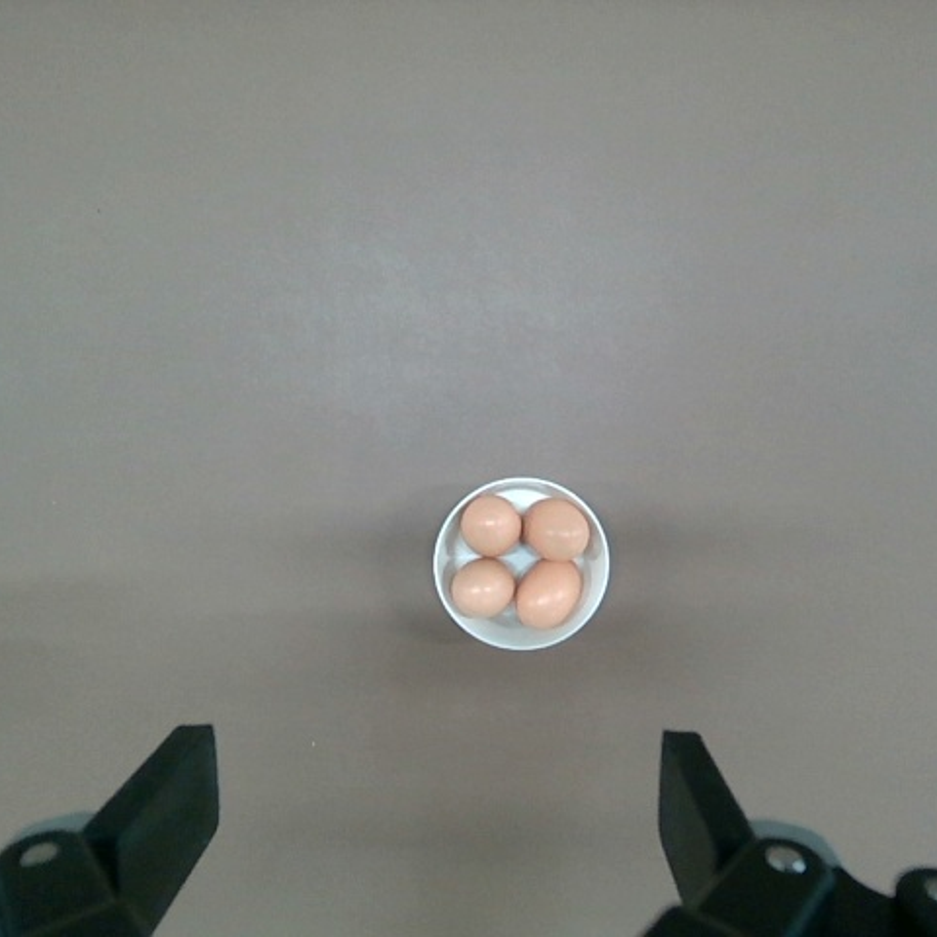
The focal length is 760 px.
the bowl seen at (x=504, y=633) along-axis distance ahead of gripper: 36cm.
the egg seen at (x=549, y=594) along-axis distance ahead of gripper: 35cm.
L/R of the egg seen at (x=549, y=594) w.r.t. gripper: Right.
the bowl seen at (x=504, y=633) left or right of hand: Right.
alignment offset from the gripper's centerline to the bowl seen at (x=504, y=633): Right 2cm / down 10cm.
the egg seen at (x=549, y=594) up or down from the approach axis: Down.
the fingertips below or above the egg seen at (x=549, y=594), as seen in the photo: Below.
